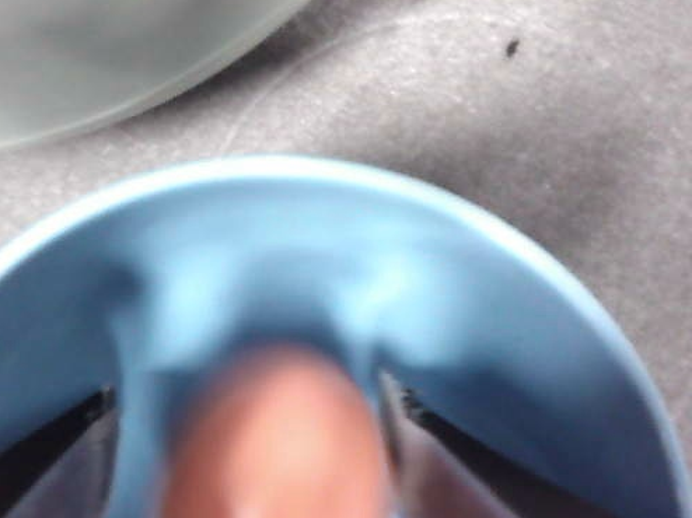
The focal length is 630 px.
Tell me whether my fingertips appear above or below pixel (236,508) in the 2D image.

Above.

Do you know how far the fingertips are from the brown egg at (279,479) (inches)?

About 1.0 in.

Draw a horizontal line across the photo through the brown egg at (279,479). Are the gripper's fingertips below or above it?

Above.

